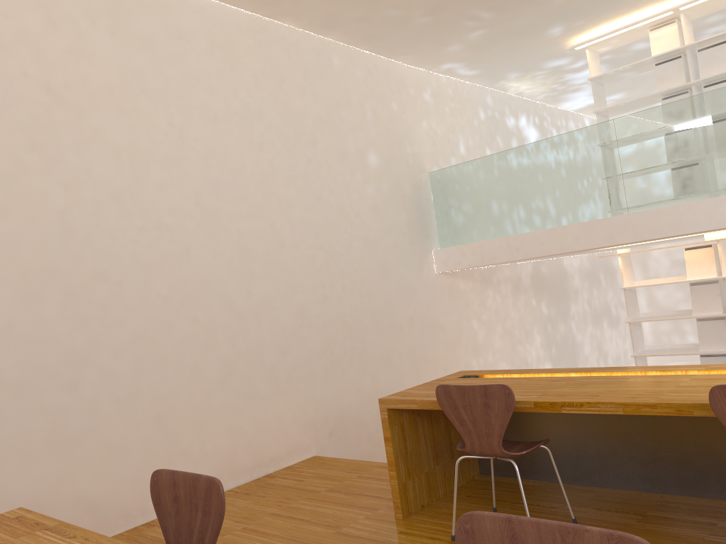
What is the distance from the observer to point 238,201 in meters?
4.45

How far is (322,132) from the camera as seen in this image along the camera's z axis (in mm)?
5172

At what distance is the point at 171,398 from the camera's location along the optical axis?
12.7 ft

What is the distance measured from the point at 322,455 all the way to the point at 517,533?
373cm

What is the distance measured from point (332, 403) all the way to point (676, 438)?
259 centimetres

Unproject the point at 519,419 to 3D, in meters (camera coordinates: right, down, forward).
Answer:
(0.86, 0.81, 3.46)

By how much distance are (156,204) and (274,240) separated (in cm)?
95

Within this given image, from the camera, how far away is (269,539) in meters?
3.12

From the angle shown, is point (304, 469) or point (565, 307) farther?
point (565, 307)

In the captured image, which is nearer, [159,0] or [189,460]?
[189,460]

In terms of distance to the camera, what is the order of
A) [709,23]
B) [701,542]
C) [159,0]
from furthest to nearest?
[709,23] → [159,0] → [701,542]

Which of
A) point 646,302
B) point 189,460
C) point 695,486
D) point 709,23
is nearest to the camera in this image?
point 695,486

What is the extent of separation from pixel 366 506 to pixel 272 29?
3582mm

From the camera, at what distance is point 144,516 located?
3.66 metres

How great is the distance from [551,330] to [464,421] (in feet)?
17.4

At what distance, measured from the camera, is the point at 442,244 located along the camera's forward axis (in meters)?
6.14

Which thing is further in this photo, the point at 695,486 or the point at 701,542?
the point at 695,486

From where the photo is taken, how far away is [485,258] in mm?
5708

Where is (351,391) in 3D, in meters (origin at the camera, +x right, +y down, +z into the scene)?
(-0.09, 0.96, 5.03)

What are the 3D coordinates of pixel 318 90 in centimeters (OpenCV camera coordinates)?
(-37, -151, 520)

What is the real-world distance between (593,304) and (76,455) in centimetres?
712

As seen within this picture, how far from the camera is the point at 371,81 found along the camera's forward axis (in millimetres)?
5736

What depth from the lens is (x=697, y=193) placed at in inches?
181
